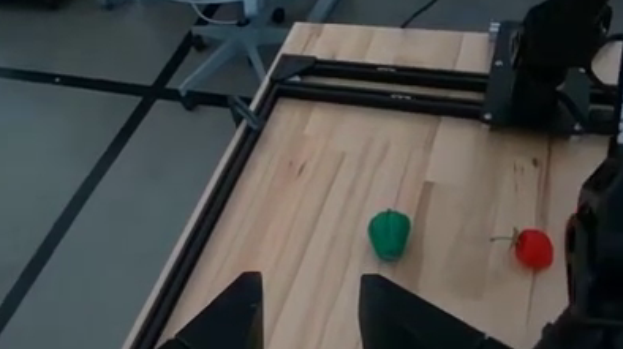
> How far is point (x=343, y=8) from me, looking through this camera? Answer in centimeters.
247.7 cm.
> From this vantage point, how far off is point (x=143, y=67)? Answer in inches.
93.1 in.
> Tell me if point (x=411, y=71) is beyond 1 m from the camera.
No.
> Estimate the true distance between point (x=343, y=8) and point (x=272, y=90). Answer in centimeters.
179.0 cm.
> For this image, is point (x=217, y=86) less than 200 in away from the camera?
Yes.
